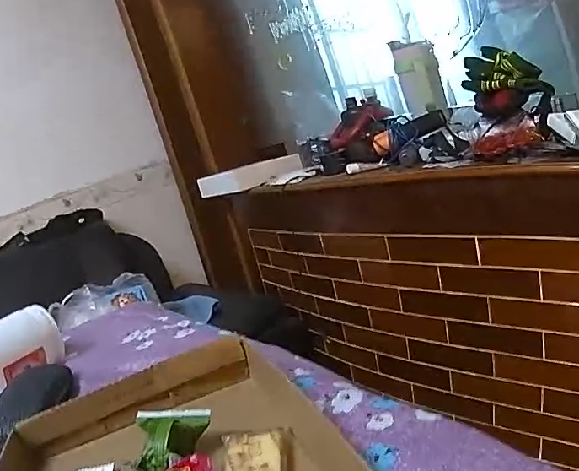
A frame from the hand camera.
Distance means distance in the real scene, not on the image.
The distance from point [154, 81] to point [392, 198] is 107 cm.
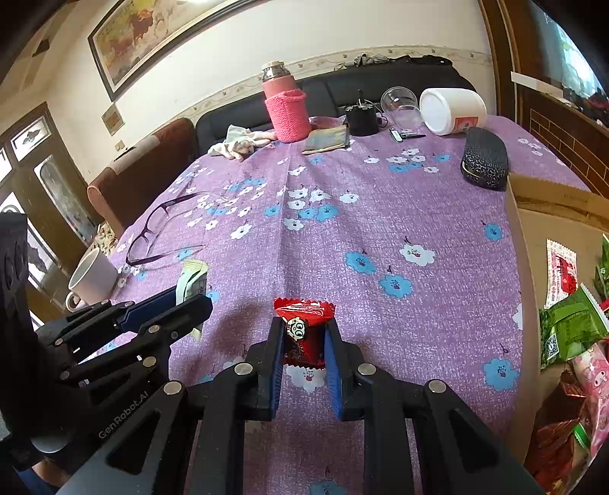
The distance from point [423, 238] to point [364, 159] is 18 cm.
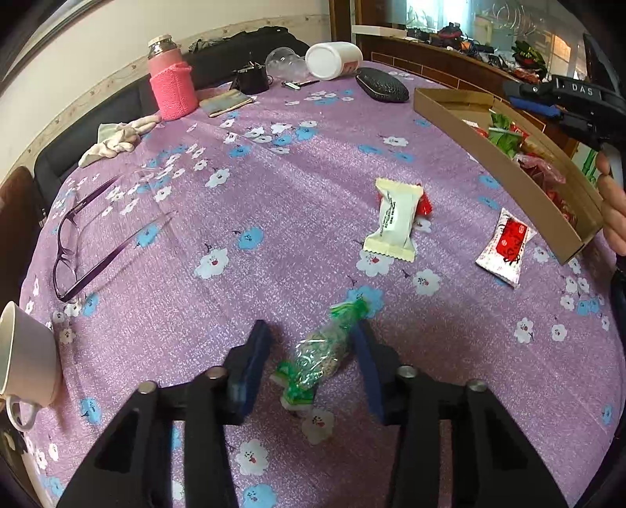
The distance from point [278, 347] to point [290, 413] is 4 cm.
